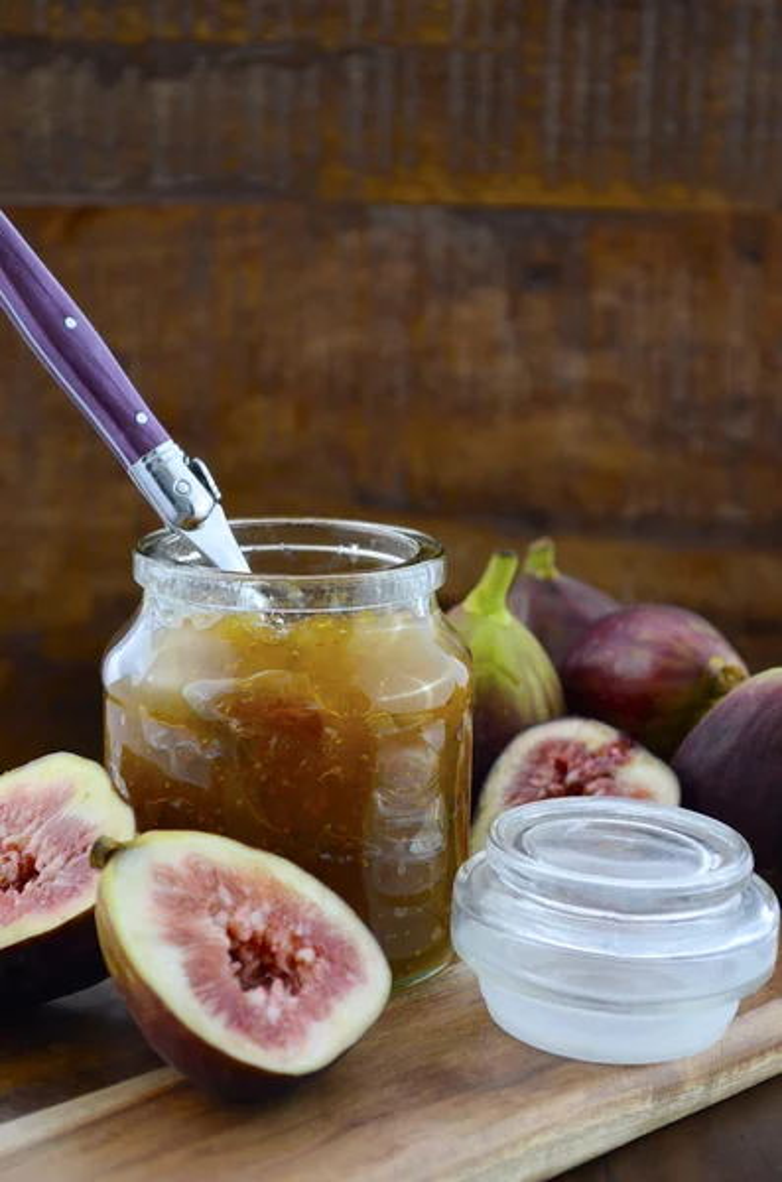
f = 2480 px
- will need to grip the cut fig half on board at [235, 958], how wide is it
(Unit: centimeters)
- 4.4 cm
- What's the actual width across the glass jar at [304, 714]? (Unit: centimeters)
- 7.6 cm
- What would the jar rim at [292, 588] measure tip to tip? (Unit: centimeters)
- 6.5 cm
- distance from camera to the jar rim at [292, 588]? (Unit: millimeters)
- 509 mm
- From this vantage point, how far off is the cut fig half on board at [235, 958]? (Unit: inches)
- 18.8 in
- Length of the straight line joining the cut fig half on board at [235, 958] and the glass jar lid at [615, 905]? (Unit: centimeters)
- 7.5 cm
